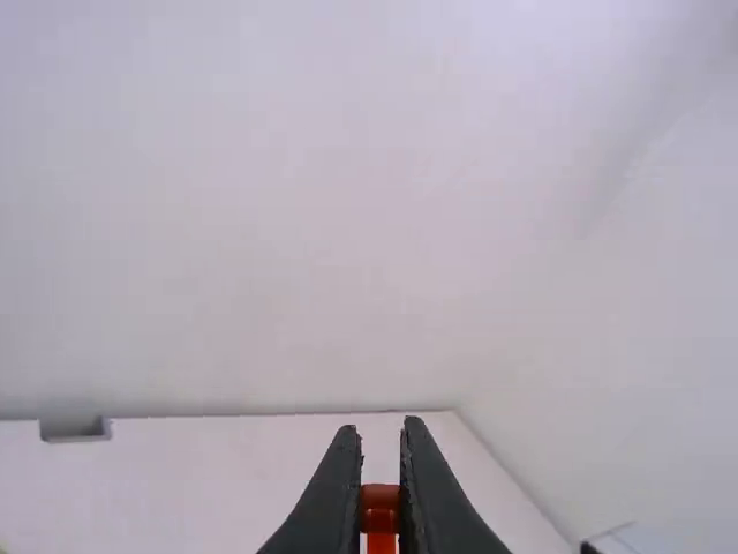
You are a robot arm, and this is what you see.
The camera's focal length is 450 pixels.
farther of point (677, 23) and point (287, 34): point (677, 23)
point (406, 308) or point (401, 54) nearer camera: point (401, 54)
point (287, 34)–point (406, 308) distance (cm): 46
